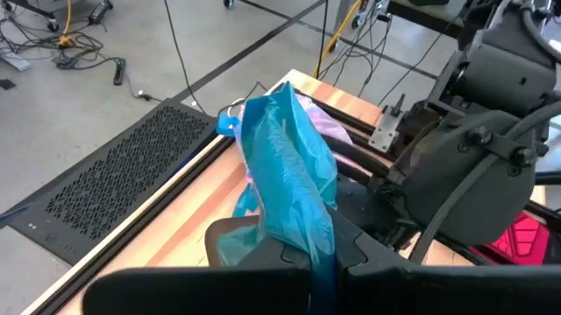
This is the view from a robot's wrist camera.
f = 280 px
Prompt: Camera distance of pixel (x=102, y=258)?
Response: approx. 0.49m

Prompt: Camera distance of pixel (x=70, y=21)?
Response: approx. 2.29m

Prompt: Camera distance of pixel (x=283, y=14)?
Response: approx. 2.89m

Prompt: Camera distance of pixel (x=275, y=39)?
Response: approx. 2.56m

Prompt: Camera distance of pixel (x=176, y=34)?
Response: approx. 2.42m

